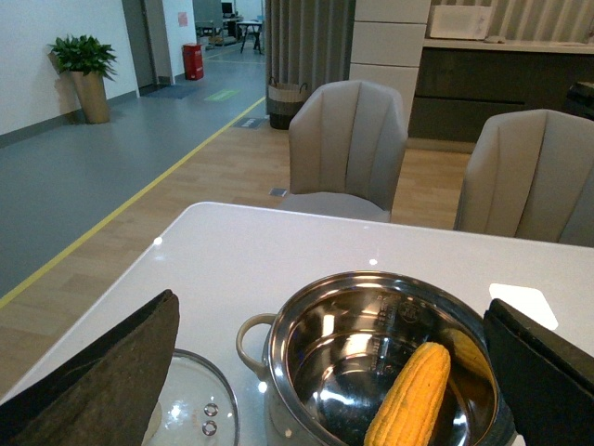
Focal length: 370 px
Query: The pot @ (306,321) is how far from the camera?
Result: 41.8 centimeters.
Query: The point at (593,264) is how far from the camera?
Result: 72.1 centimeters.
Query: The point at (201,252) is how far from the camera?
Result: 74.6 centimeters.
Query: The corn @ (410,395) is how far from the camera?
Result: 33.4 centimeters.
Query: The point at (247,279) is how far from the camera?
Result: 66.9 centimeters.
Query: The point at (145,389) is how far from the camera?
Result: 8.2 centimeters.
